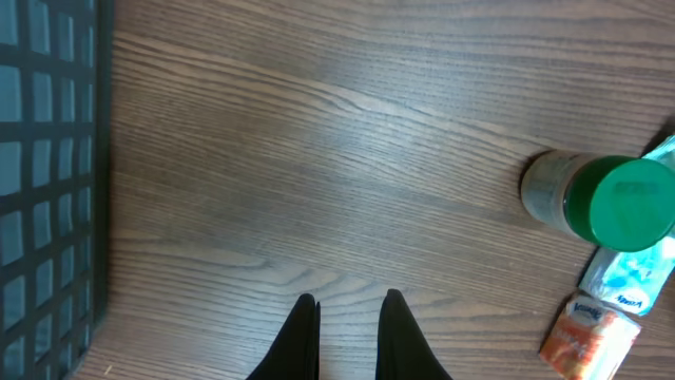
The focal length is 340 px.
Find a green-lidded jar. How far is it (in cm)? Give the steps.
Pixel: (601, 196)
Edges: (594, 243), (602, 156)
Size in the image = sqrt((602 - 594)**2 + (243 - 156)**2) = 87 px
True size ~ 6.2 cm
Depth = focal length * true size / size in the image = 340 * 6.2 / 87 = 24.2 cm
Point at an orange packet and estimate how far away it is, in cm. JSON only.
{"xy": [594, 333], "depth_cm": 29.4}
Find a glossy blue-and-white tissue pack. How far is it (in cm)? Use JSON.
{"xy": [624, 279], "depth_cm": 30.2}
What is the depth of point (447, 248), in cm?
31.7
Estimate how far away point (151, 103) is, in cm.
28.0
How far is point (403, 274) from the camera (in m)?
0.32
